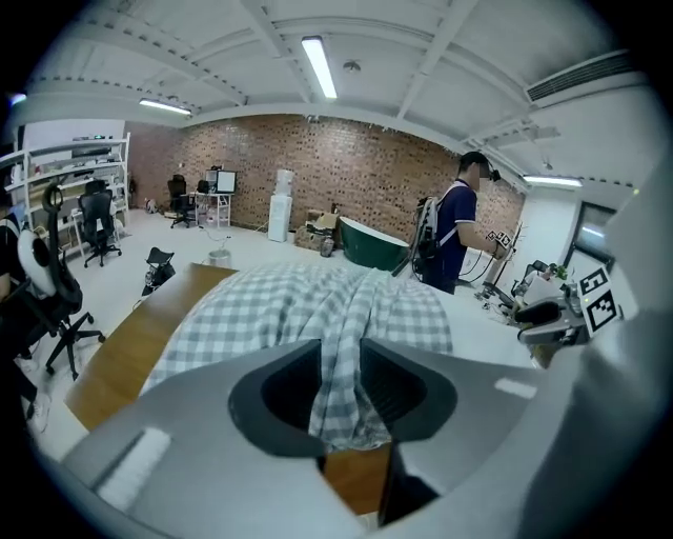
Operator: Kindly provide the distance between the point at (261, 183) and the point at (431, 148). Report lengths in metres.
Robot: Approx. 3.49 m.
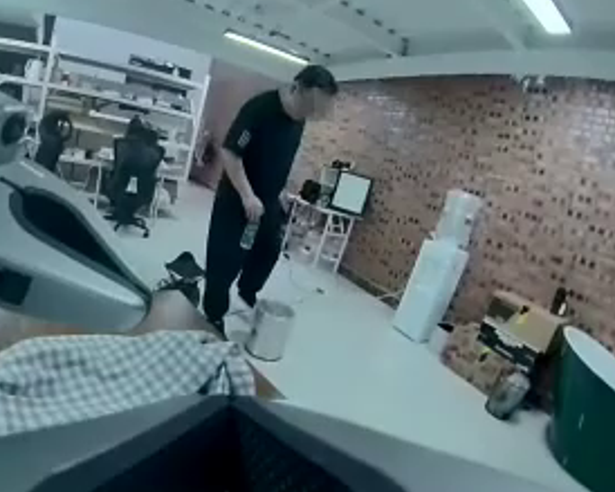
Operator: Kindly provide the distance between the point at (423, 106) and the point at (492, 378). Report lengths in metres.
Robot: Approx. 2.73 m.
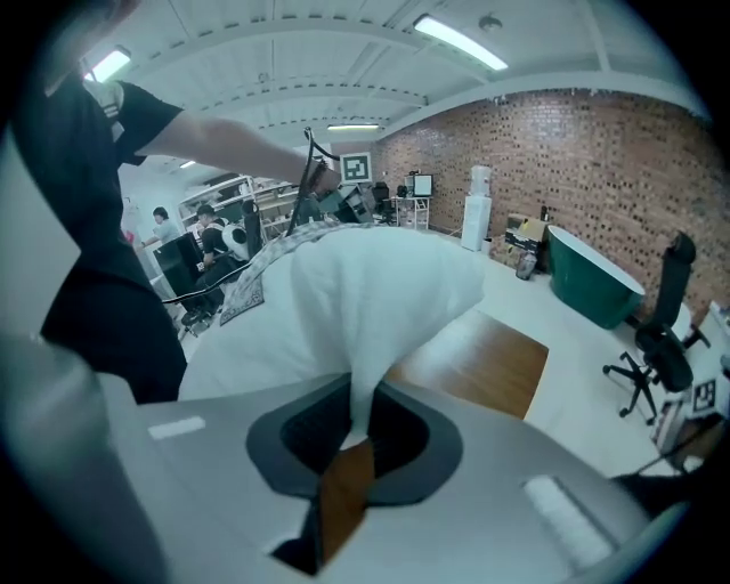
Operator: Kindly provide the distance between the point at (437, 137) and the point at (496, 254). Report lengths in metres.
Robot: Approx. 2.58 m.
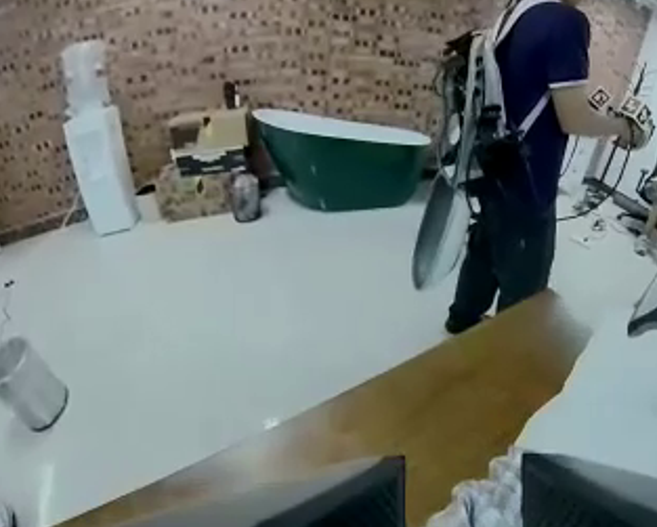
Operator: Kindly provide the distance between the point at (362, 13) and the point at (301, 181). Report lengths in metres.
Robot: Approx. 1.43 m.
